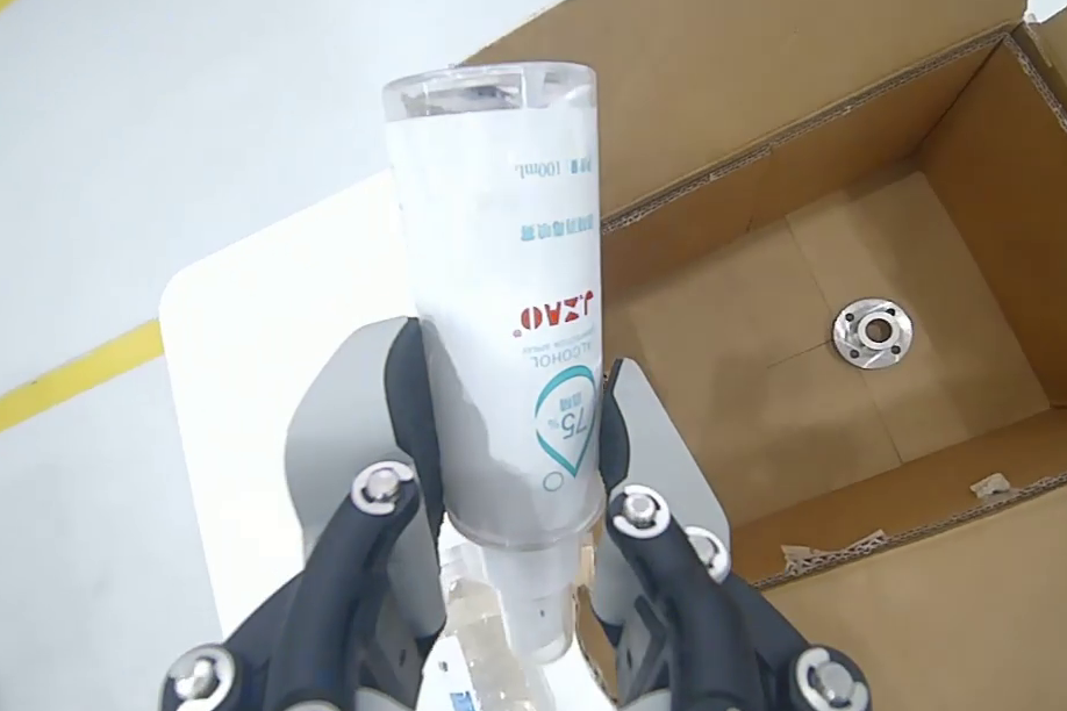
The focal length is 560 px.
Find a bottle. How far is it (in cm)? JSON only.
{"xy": [493, 245], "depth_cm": 9.7}
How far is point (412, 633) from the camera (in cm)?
9.0
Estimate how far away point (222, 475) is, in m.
0.588
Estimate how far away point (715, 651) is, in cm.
7.0
